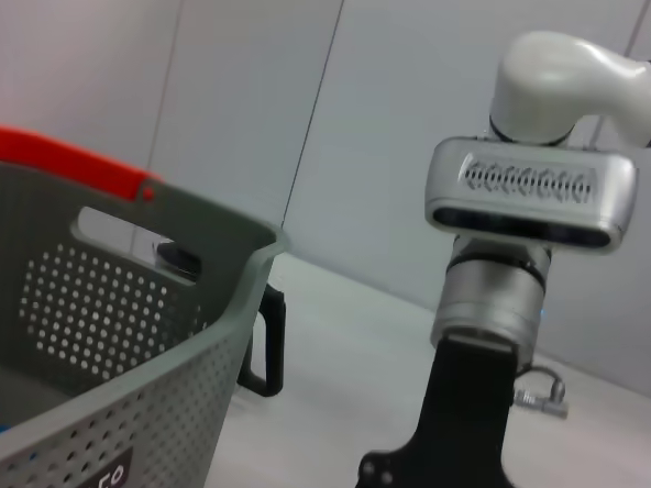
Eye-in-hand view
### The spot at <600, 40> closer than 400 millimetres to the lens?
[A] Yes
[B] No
[B] No

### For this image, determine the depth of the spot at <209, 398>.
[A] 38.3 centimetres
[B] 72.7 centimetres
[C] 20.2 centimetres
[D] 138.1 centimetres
[A] 38.3 centimetres

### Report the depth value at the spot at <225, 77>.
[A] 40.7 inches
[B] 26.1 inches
[A] 40.7 inches

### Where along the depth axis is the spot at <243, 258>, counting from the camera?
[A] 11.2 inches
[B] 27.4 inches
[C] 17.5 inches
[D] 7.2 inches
[C] 17.5 inches

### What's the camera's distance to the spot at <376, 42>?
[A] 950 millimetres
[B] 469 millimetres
[A] 950 millimetres

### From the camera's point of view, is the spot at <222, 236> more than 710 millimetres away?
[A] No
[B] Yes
[A] No

